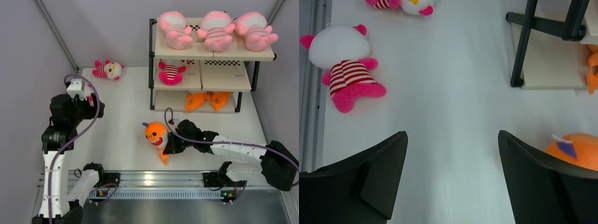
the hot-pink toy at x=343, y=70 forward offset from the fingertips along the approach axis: 23.4 cm
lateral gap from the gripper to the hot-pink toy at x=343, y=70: Left by 23.3 cm
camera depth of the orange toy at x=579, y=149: 29.8 cm
